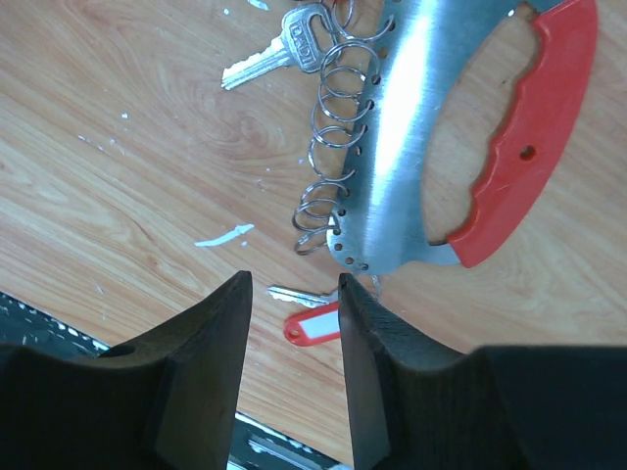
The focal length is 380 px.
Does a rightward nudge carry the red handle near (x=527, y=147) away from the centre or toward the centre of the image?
Away from the centre.
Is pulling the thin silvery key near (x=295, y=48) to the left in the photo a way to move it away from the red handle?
Yes.
